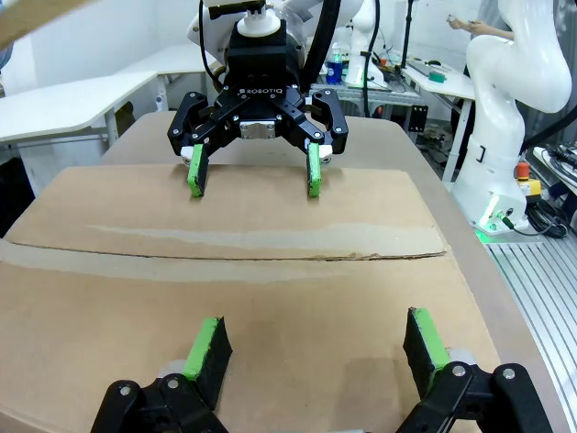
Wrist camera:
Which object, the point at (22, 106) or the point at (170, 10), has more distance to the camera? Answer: point at (170, 10)
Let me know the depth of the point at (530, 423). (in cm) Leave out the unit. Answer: 6.2
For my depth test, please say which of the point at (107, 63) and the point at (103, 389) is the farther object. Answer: point at (107, 63)
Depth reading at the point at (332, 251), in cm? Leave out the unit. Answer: 21.6
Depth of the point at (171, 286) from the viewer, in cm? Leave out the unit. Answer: 19.1
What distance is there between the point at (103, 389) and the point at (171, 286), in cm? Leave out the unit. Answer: 7.6
